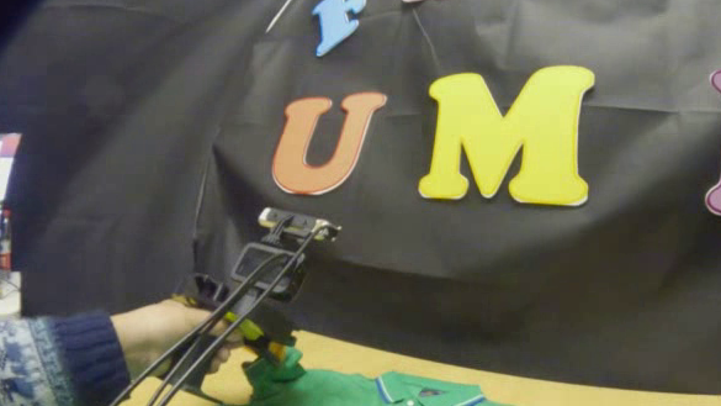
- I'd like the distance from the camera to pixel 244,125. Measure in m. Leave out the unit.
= 1.183
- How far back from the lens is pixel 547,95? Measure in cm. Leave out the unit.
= 68.6
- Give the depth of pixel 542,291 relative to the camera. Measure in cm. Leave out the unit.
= 64.3
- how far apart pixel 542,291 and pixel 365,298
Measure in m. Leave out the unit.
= 0.402
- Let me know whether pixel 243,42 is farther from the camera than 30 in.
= Yes
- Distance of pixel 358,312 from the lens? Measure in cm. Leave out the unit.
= 88.4
